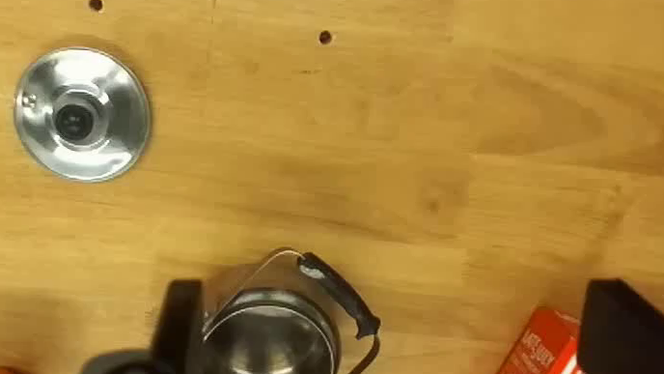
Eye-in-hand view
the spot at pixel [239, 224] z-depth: 535 mm
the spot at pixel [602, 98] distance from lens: 542 mm
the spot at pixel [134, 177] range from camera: 515 mm
